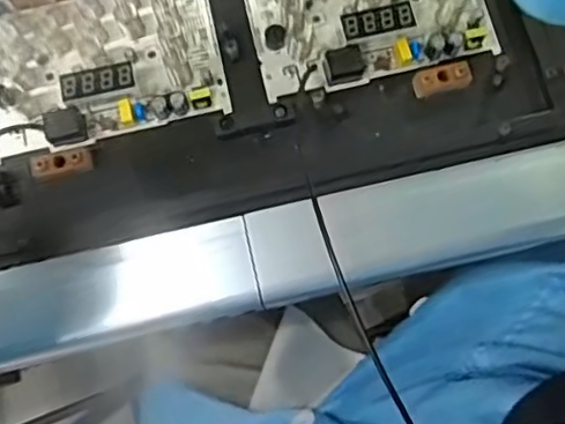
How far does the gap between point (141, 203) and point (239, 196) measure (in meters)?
0.06

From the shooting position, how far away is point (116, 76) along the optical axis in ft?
1.19

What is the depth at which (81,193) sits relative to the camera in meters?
0.37

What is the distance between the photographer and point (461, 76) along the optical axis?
0.37 meters

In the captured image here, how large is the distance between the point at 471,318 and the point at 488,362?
3.8cm

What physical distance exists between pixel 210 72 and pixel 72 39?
0.08 m

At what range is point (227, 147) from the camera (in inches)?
14.89

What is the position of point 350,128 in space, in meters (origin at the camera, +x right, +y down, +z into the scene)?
(0.038, -0.047, 0.373)

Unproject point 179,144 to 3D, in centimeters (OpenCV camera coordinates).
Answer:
(-5.8, -3.9, 37.7)

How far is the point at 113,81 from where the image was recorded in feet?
1.18

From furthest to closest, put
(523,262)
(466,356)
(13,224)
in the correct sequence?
(523,262), (466,356), (13,224)

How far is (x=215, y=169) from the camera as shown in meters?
0.38

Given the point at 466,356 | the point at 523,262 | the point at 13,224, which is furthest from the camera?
the point at 523,262

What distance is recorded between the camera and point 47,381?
45.59 inches

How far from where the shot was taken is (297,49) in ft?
1.25

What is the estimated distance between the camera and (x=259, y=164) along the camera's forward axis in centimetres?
37.9

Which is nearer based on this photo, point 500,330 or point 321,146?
point 321,146

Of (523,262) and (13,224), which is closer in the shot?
(13,224)

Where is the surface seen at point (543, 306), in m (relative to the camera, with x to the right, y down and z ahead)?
(0.212, 0.075, 0.564)

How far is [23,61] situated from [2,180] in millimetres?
71

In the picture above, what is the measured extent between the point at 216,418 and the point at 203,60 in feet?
0.88

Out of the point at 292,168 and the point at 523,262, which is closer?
the point at 292,168

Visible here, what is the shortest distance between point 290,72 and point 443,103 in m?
0.09
